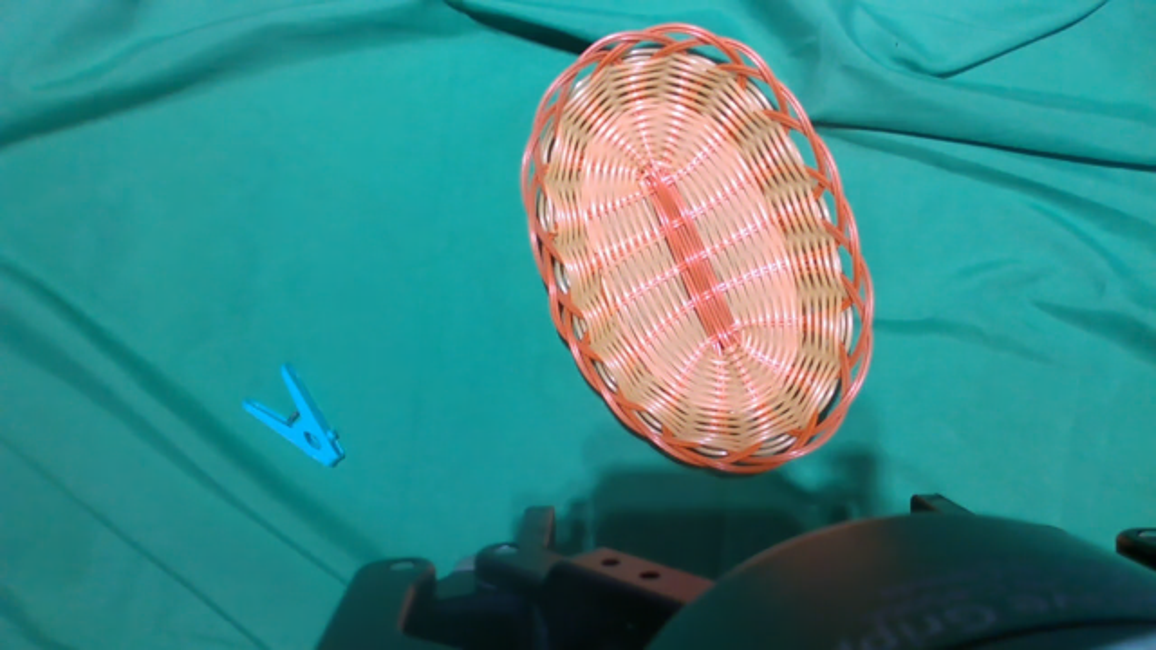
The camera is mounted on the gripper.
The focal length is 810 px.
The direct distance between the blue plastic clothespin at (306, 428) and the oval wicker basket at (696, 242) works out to 221mm.
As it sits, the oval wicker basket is 36mm tall.
